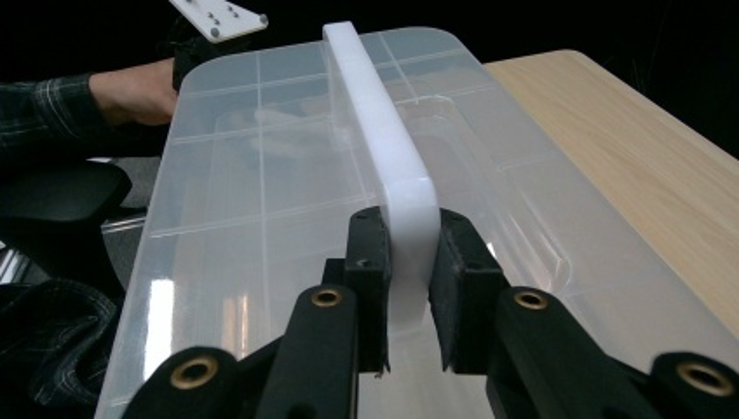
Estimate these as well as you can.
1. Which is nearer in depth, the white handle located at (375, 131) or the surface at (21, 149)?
the white handle located at (375, 131)
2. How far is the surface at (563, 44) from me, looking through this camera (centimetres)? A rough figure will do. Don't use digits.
one hundred eighteen centimetres
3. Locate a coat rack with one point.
not in frame
